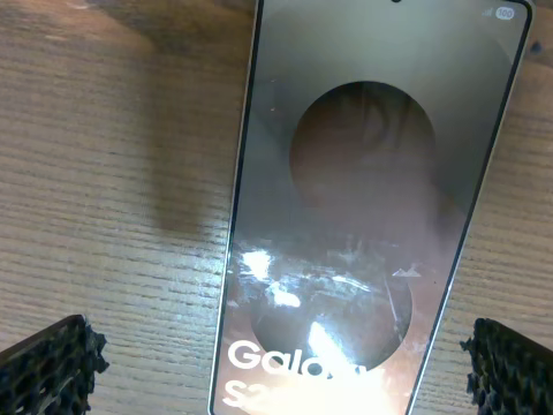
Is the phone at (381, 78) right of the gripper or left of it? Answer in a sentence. To center on the phone at (381, 78), the arm must translate right.
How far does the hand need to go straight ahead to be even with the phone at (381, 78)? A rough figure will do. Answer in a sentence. Only counting the approach direction, the phone at (381, 78) is forward of the fingertip plane by 0.04 m.
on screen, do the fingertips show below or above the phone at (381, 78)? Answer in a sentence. The fingertips appear below the phone at (381, 78) in the picture.
